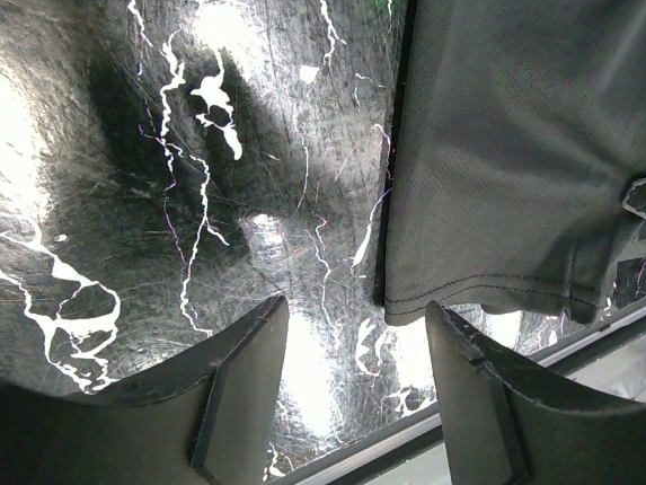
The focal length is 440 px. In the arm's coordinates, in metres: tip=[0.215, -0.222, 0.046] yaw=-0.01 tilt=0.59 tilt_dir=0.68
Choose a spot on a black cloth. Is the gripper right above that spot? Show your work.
Black cloth: at (557, 91)
Where the gripper would land: (315, 261)
Gap right in the image ≈ 0.098 m
Gap up in the image ≈ 0.062 m
Image right, in the arm's axes = (cos(yaw), sin(yaw)) = (cos(-0.01), sin(-0.01)) = (1.000, -0.010)
Image up, in the arm's axes = (-sin(yaw), cos(yaw)) = (0.010, 1.000)
Move = gap right × image right + gap up × image up = 0.098 × (1.000, -0.010) + 0.062 × (0.010, 1.000) = (0.099, 0.061) m
Goal = tip + move = (0.215, -0.222) + (0.099, 0.061) = (0.314, -0.161) m
Distance to move = √(0.099² + 0.061²) = 0.116 m
Lined up (within 0.02 m)? 0.116 ≥ 0.02, so no
